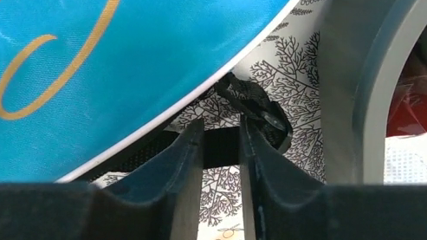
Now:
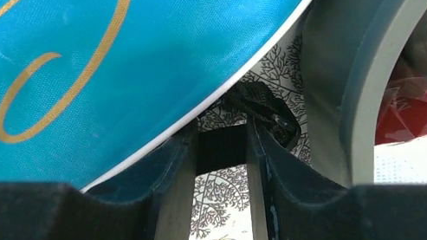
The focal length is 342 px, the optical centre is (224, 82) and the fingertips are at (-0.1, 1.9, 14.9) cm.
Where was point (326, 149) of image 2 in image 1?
[339, 142]
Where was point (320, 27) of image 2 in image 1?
[337, 23]
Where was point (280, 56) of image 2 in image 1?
[297, 51]
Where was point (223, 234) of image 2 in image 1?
[234, 223]
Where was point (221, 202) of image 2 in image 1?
[234, 191]
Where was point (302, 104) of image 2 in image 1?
[317, 100]
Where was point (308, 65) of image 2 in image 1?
[324, 61]
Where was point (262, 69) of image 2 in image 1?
[280, 63]
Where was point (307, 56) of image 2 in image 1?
[323, 52]
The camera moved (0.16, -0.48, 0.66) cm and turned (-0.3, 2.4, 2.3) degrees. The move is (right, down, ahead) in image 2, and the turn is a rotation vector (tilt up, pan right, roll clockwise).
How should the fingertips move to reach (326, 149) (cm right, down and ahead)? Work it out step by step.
In image 1: (339, 142)
Lens distortion: small
Without the rotation = (339, 142) rotated by (0.3, -2.4, -2.3) degrees = (325, 135)
Parallax in y = 135 - 149 = -14 px
Pixels from centre = 135 - 82 = 53 px
Depth = (focal length * move down - pixels from centre * move ahead) / parallax = (342 * (-0.48) - 53 * 0.66) / (-14) = (-164.16 - 34.98) / (-14) = -199.14 / (-14) = 14.2 cm
Right of the camera = (x - centre x) * depth / focal length = (326 - 224) * 14.2 / 342 = 4.2 cm
Down from the camera = (y - centre y) * depth / focal length = (149 - 82) * 14.2 / 342 = 2.8 cm
From the fingertips = (right, down, depth) - fingertips = (4.2, 2.8, 14.2) - (-0.1, 1.9, 14.9) = (4.3, 0.9, -0.7) cm
Between the fingers? maybe
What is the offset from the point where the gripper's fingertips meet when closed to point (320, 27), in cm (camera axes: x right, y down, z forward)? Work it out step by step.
In image 1: (337, 23)
Lens distortion: small
Without the rotation = (337, 23) rotated by (0.3, -2.4, -2.3) degrees = (319, 18)
Parallax in y = 18 - 27 = -9 px, too small to triangulate
Estimated depth ≈ 12.9 cm
Right of the camera = (x - centre x) * depth / focal length = (320 - 224) * 12.9 / 342 = 3.6 cm
Down from the camera = (y - centre y) * depth / focal length = (27 - 82) * 12.9 / 342 = -2.1 cm
From the fingertips = (right, down, depth) - fingertips = (3.6, -2.1, 12.9) - (-0.1, 1.9, 14.9) = (3.7, -4.0, -2.0) cm
Between the fingers? no
